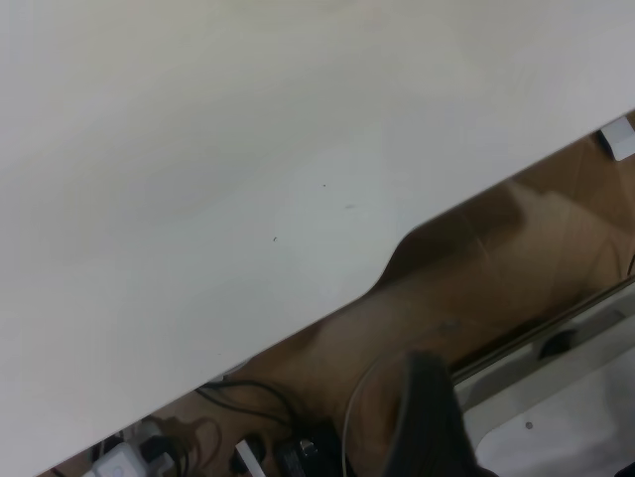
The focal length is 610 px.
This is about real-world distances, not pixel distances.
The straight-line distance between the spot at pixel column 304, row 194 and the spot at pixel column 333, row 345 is 83.2 cm.
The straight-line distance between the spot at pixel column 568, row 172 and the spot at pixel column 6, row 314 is 116.2 cm.
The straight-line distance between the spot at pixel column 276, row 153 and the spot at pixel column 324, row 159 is 3.6 cm.
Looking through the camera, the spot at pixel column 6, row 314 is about 43.1 cm away.
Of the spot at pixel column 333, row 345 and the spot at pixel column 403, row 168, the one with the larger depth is the spot at pixel column 333, row 345.
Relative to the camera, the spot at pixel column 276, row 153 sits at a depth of 45.1 cm.
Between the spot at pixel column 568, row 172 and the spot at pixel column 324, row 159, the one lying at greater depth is the spot at pixel column 568, row 172.
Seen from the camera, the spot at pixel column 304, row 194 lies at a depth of 44.7 cm.
